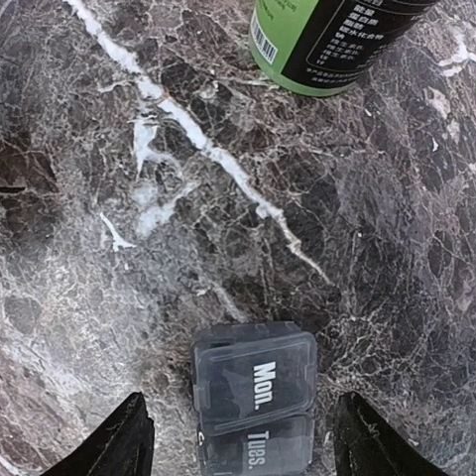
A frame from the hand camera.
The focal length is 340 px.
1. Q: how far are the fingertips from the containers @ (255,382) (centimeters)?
approx 1.1 centimeters
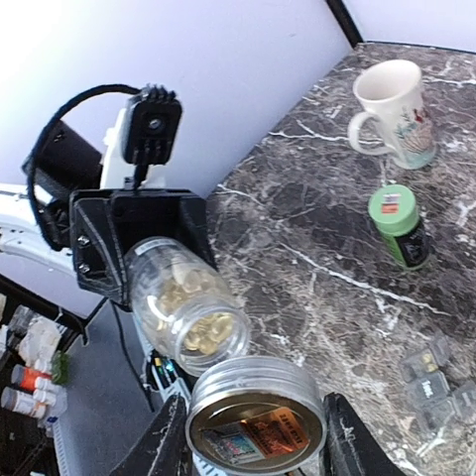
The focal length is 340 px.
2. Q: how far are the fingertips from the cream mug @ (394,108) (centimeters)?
approx 38.3 centimeters
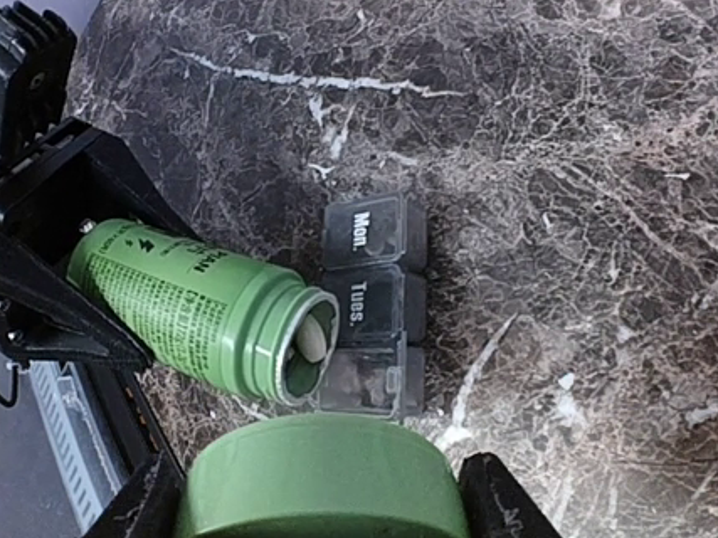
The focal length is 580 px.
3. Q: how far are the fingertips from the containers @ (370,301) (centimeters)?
approx 11.9 centimeters
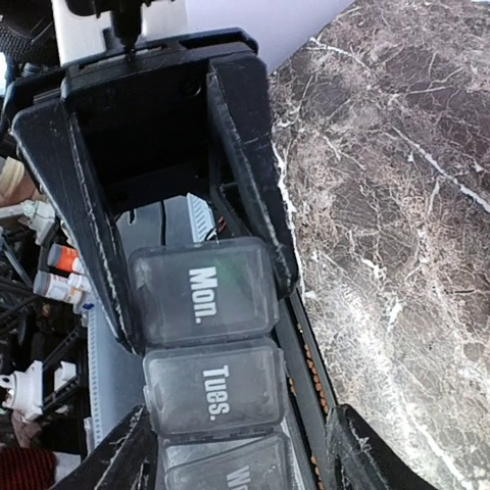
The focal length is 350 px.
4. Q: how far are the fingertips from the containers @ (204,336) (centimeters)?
approx 2.9 centimeters
